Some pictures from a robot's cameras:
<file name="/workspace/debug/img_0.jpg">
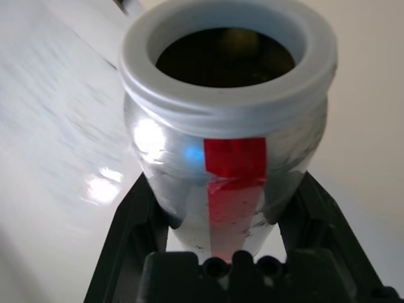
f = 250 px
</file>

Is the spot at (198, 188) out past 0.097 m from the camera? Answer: no
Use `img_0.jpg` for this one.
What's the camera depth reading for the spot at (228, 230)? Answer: About 0.081 m from the camera.
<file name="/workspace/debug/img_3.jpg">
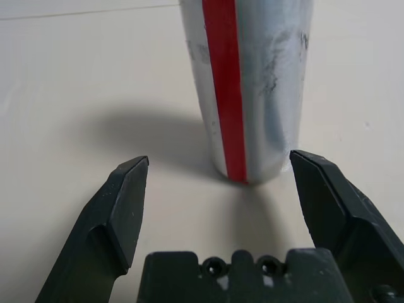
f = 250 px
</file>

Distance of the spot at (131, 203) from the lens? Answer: It's roughly 0.098 m from the lens.
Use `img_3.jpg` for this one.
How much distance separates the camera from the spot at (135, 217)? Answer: Roughly 0.101 m.
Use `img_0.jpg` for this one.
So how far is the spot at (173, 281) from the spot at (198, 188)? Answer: About 0.023 m, straight-line.
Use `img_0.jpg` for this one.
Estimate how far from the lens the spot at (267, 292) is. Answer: Depth: 0.055 m.
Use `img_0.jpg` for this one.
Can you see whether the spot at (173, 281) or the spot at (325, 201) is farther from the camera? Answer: Looks like the spot at (325, 201).
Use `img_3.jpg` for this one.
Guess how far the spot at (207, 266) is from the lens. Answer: Approximately 0.062 m.
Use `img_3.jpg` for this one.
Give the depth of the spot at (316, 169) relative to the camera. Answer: The camera is 0.099 m from the spot at (316, 169).
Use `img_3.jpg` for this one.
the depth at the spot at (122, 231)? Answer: About 0.085 m from the camera.
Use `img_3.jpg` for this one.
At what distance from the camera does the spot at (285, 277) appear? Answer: Somewhere near 0.058 m.
